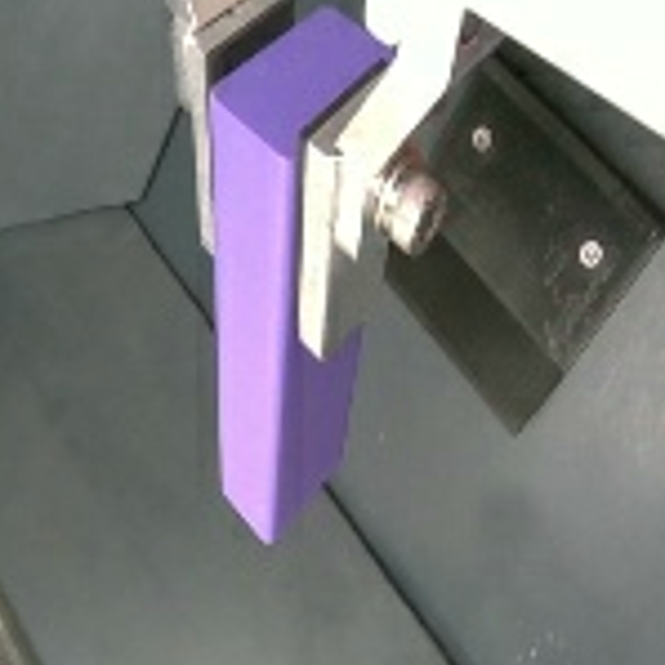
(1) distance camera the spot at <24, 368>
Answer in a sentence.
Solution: Along the camera's viewing axis, the spot at <24, 368> is 0.491 m out.
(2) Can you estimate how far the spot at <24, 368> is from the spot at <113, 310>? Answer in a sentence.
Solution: A straight line from the spot at <113, 310> to the spot at <24, 368> would be 0.073 m long.
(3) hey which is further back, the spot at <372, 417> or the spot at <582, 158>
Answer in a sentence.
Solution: Out of the spot at <372, 417> and the spot at <582, 158>, the one further from the camera is the spot at <372, 417>.
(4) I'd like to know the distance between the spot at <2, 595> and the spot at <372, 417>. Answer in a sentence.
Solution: From the spot at <2, 595> to the spot at <372, 417> it is 0.266 m.
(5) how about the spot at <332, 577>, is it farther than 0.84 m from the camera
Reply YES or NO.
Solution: NO
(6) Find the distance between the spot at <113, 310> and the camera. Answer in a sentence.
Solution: In camera coordinates, the spot at <113, 310> has a depth of 0.510 m.
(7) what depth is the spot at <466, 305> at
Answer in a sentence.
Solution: From where the picture was taken, the spot at <466, 305> is about 0.403 m away.
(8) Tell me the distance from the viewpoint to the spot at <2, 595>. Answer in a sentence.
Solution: The distance between the lens and the spot at <2, 595> is 0.443 m.
